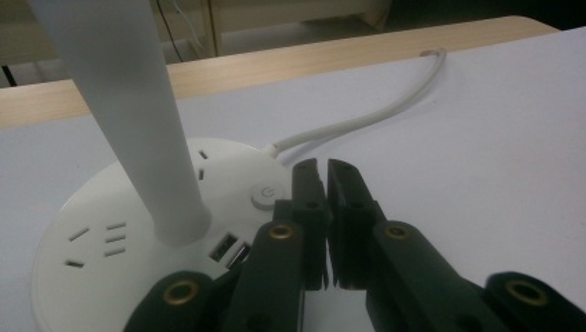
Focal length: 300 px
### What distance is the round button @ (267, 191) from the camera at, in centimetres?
I'd say 14.3 cm.

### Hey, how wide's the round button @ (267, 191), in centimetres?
Probably around 1.5 cm.

